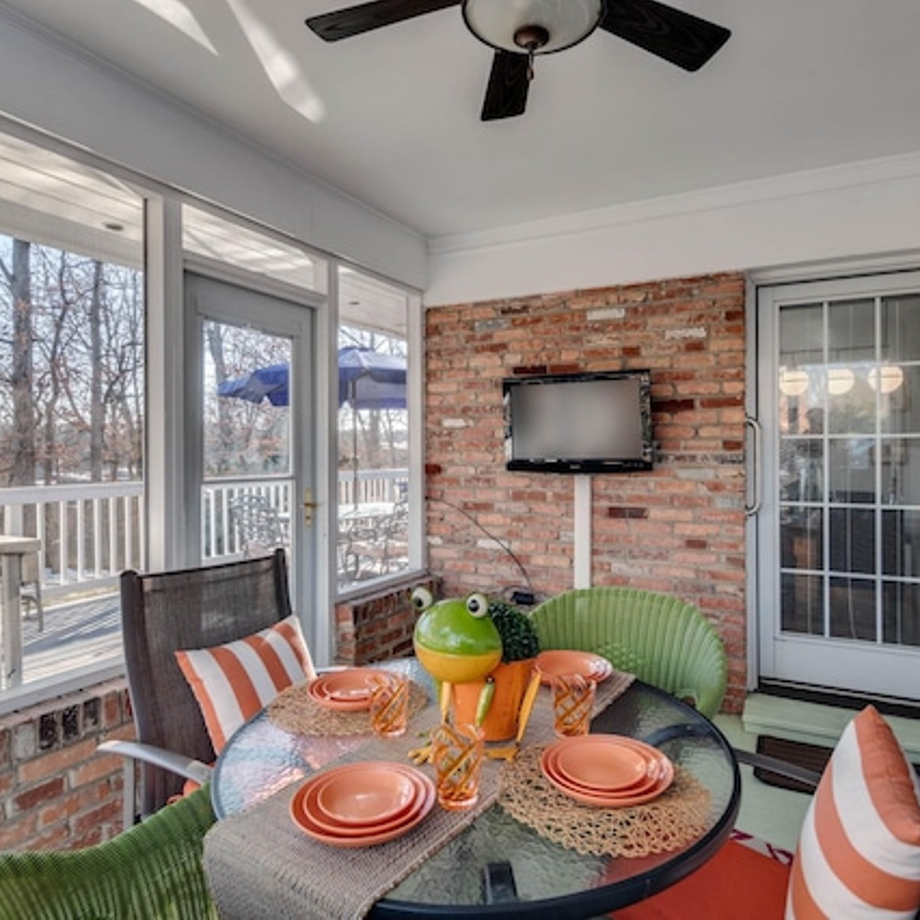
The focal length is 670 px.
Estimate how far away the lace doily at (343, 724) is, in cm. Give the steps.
Edge pixels: (266, 714), (426, 707)
Physical span ≈ 37.2 cm
Span in pixels = √((426 - 266)² + (714 - 707)²) = 160 px
Depth = focal length · physical span / span in pixels = 670 · 37.2 / 160 = 155.8 cm
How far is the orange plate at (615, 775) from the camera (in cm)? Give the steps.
Edge pixels: (539, 767), (674, 767)
Physical span ≈ 25.4 cm
Span in pixels = 674 - 539 = 135 px
Depth = focal length · physical span / span in pixels = 670 · 25.4 / 135 = 126.1 cm
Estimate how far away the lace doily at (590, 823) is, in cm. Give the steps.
Edge pixels: (499, 793), (712, 823)
Physical span ≈ 36.0 cm
Span in pixels = √((712 - 499)² + (823 - 793)²) = 215 px
Depth = focal length · physical span / span in pixels = 670 · 36.0 / 215 = 112.2 cm
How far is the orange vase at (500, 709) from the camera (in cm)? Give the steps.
Edge pixels: (453, 686), (539, 685)
Physical span ≈ 17.7 cm
Span in pixels = √((539 - 453)² + (686 - 685)²) = 86 px
Depth = focal length · physical span / span in pixels = 670 · 17.7 / 86 = 137.9 cm
